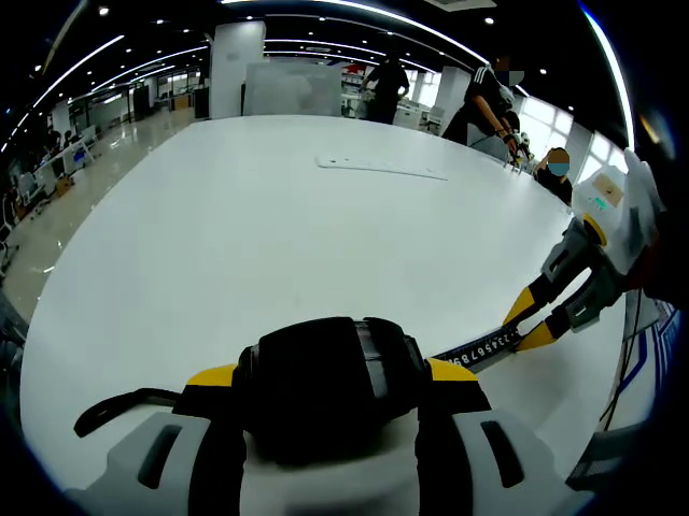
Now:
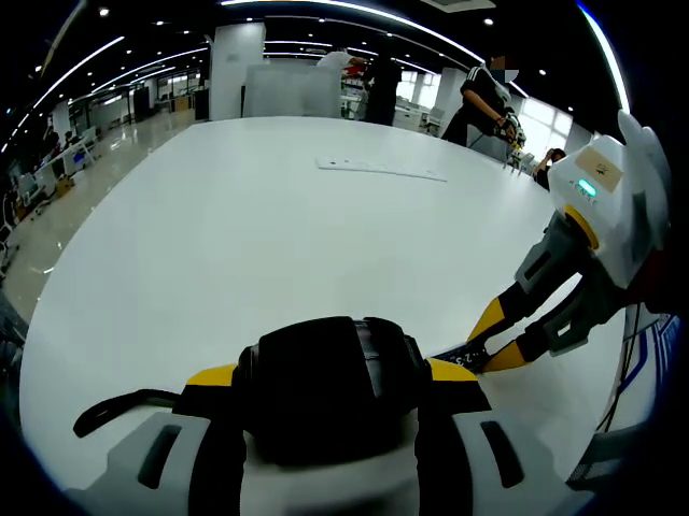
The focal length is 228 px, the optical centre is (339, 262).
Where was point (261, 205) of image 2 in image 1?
[261, 204]
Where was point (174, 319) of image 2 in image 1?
[175, 319]
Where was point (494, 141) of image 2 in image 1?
[495, 140]
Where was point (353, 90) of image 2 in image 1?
[353, 89]
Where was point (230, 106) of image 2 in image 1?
[231, 105]
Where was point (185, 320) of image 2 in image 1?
[185, 320]
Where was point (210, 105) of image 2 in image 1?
[210, 104]
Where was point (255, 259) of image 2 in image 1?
[256, 258]
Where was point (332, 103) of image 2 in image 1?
[332, 102]
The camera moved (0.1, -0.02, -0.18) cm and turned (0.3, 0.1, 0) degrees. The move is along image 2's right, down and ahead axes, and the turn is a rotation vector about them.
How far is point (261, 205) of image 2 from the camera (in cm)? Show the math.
Match in image 1: (261, 204)
Lens distortion: small
Without the rotation = (261, 204) rotated by (-0.3, -0.1, 0) degrees = (261, 205)
Shift in x = 261 - 261 = 0 px, too small to triangulate
Depth by eye ≈ 27.5 cm
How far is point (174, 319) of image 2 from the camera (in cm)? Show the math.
Match in image 1: (175, 319)
Lens distortion: too large to triangulate
Depth by eye ≈ 14.7 cm
